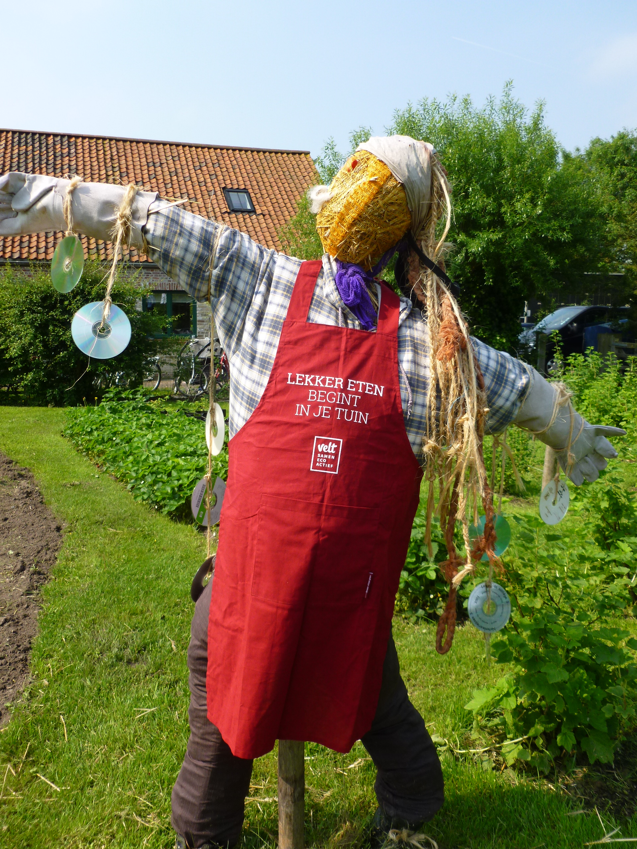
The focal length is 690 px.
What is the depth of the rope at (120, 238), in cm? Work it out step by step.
Edges: (128, 184), (107, 320)
True size ≈ 28.7 cm
Size in the image = √((128 − 107)² + (320 − 184)²) = 138 px
Distance from the camera = focal length × true size ÷ size in the image = 690 × 28.7 ÷ 138 = 143.5 cm
